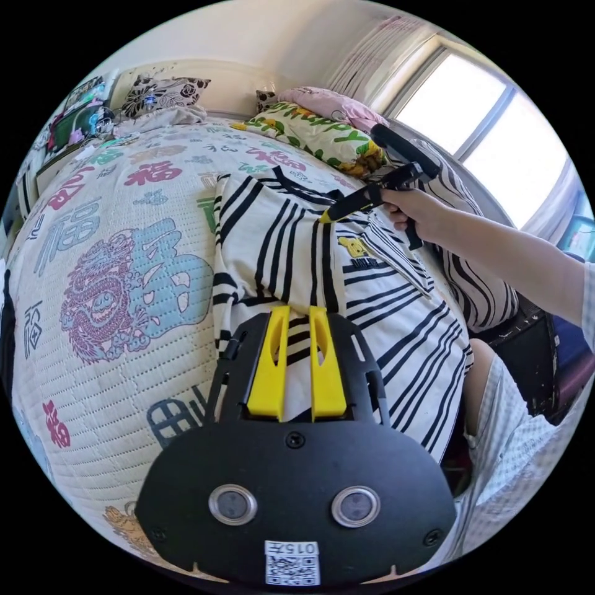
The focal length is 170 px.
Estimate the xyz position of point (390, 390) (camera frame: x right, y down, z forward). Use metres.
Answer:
(0.127, 0.122, 0.209)

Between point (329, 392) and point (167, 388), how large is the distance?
157mm

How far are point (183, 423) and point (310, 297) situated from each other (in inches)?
8.15

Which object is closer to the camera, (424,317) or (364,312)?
(364,312)

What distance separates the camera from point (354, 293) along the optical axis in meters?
0.294

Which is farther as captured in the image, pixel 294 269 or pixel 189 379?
pixel 294 269

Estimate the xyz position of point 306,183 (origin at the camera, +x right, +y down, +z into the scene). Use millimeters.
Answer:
(18, -384, 476)

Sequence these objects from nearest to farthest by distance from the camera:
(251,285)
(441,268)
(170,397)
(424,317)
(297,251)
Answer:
(170,397) < (251,285) < (297,251) < (424,317) < (441,268)

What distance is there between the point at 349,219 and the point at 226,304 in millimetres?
388

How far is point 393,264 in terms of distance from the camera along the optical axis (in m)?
0.401

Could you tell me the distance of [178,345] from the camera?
5.80 inches

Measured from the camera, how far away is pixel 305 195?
386 mm

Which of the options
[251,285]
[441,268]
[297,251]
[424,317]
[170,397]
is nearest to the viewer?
[170,397]

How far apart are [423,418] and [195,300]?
0.386 meters

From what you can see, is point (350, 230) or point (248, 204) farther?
point (350, 230)

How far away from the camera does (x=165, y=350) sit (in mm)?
139

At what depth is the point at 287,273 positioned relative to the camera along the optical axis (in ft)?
0.799

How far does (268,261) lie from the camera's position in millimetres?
241

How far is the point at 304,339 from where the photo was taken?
8.31 inches

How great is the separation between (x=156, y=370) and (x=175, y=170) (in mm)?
462

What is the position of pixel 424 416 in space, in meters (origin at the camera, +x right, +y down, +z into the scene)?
(0.212, 0.194, 0.214)

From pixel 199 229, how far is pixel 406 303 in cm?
42.5

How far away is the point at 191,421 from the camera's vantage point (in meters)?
0.120
